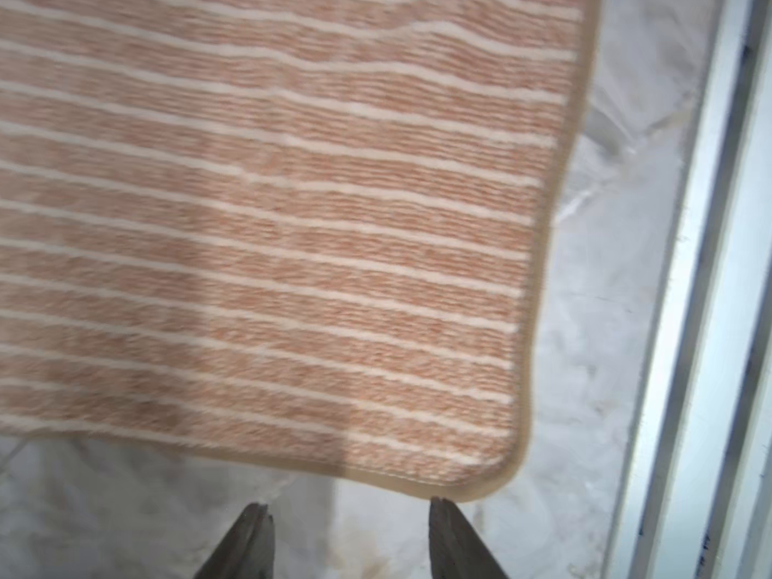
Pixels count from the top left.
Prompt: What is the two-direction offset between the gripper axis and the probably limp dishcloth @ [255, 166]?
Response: 3.8 centimetres to the left and 6.9 centimetres up

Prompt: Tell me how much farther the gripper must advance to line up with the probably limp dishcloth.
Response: 8.7 centimetres

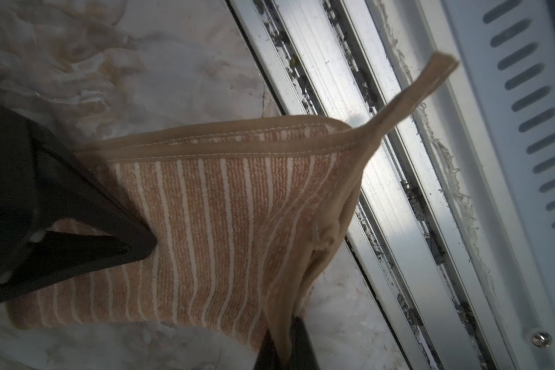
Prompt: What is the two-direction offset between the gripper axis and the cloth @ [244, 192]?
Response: 2.6 centimetres to the left and 3.3 centimetres up

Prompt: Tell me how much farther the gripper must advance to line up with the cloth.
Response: 5.5 centimetres

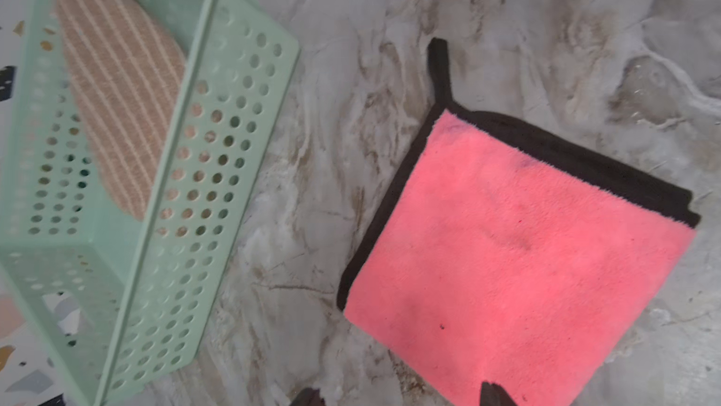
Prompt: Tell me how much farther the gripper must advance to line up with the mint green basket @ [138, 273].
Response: 11.8 centimetres

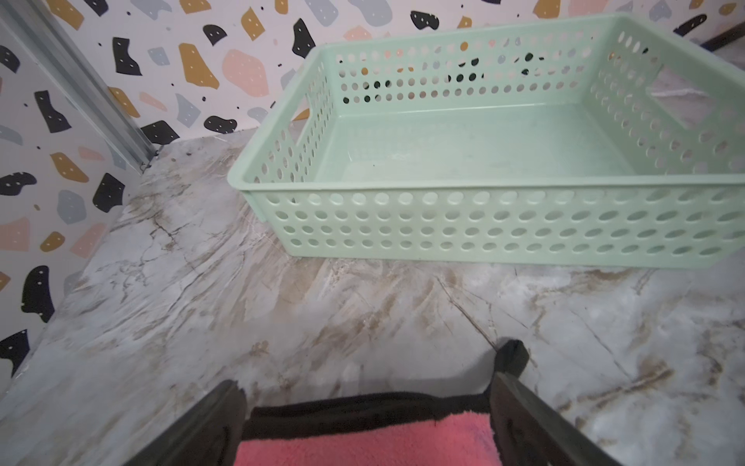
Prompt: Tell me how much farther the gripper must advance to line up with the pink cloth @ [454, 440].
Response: 0.7 centimetres

